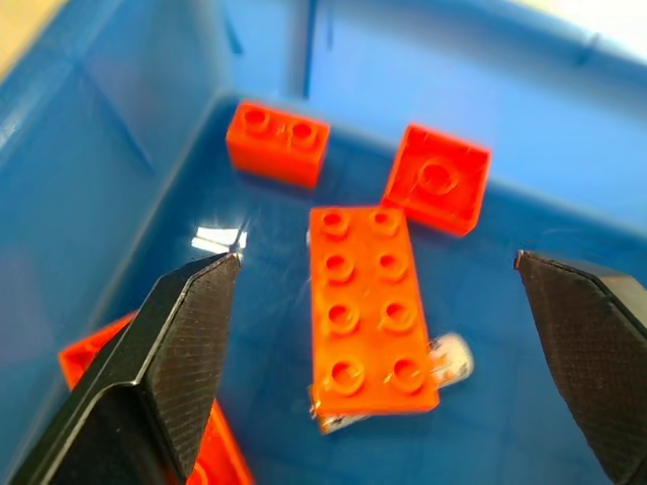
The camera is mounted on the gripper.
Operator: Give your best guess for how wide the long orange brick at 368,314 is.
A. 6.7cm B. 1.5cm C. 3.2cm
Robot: C
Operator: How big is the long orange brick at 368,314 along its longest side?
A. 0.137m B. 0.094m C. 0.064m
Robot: C
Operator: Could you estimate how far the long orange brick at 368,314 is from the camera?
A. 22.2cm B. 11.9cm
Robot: B
